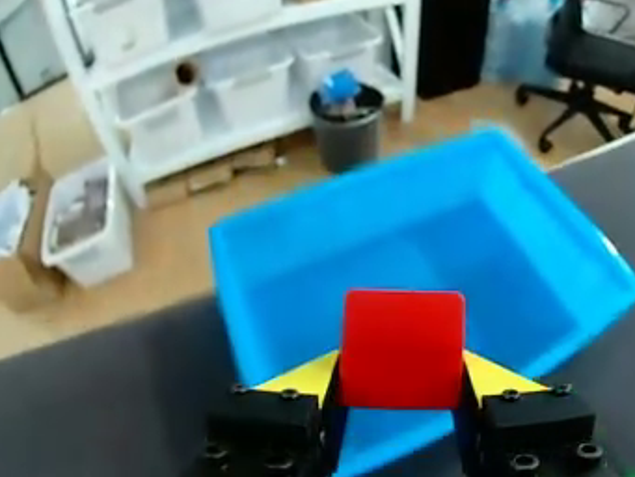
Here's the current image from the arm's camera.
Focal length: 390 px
| distance camera to the blue plastic box at (561, 226) | 0.23m. |
| the red cube at (403, 347) distance from the spot at pixel (472, 299) | 0.20m. |
| the spot at pixel (527, 151) observed depth | 1.34m. |
| the spot at pixel (421, 71) ↔ the blue plastic box at (561, 226) distance | 1.47m. |
| the red cube at (403, 347) depth value | 0.10m. |
